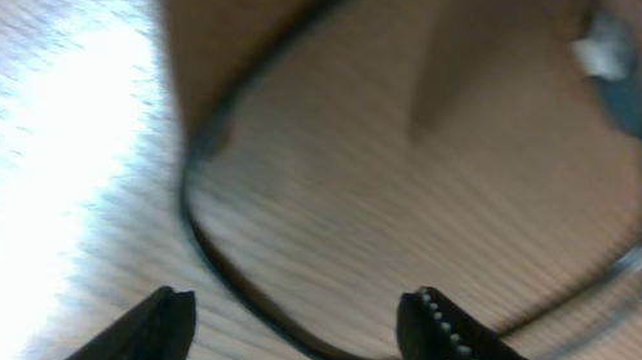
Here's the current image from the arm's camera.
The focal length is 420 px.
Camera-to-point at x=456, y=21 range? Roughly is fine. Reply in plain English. The point at x=456, y=21 lies at roughly 104 mm from the camera.
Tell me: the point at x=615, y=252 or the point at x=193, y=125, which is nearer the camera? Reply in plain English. For the point at x=615, y=252 versus the point at x=193, y=125, closer to the camera is the point at x=193, y=125.
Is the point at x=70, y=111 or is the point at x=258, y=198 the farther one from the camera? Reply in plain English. From the camera's viewpoint, the farther of the point at x=70, y=111 and the point at x=258, y=198 is the point at x=258, y=198.
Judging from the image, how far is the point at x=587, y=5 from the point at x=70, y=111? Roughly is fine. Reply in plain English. The real-world distance between the point at x=587, y=5 and the point at x=70, y=111 is approximately 132 mm.
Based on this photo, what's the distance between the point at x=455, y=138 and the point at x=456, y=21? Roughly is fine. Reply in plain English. The real-world distance between the point at x=455, y=138 and the point at x=456, y=21 is approximately 34 mm.
